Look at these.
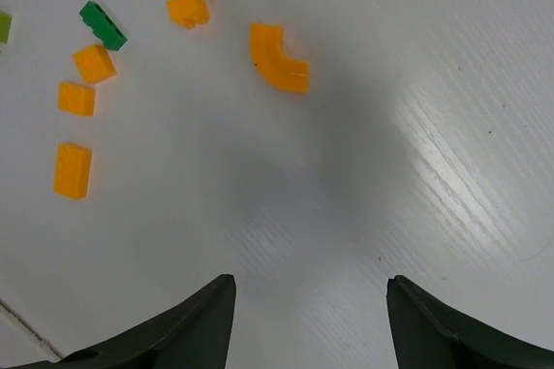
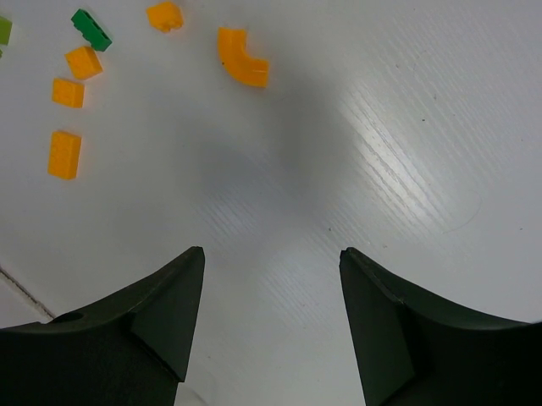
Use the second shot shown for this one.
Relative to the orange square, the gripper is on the right.
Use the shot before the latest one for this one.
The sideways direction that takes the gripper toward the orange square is left.
